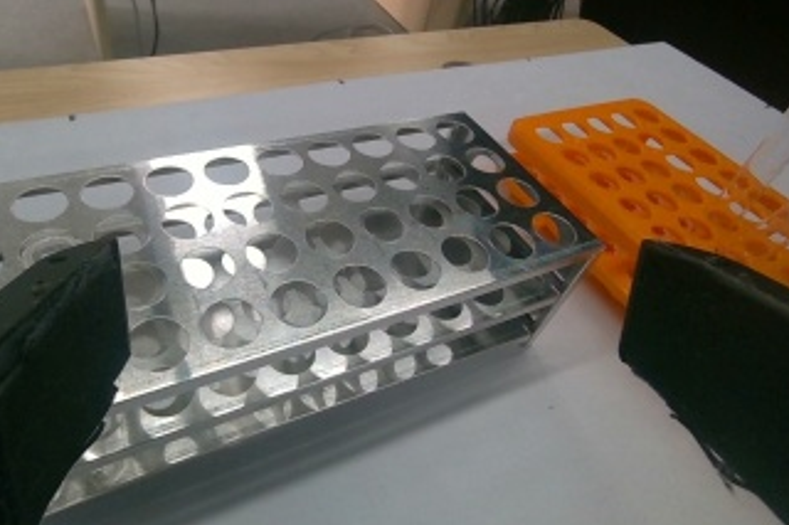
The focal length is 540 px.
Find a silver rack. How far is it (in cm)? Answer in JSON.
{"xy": [348, 257], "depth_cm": 19.4}
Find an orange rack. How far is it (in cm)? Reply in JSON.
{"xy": [634, 173], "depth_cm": 30.7}
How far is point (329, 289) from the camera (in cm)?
18.3
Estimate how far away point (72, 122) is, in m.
0.344
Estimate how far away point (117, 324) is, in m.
0.087
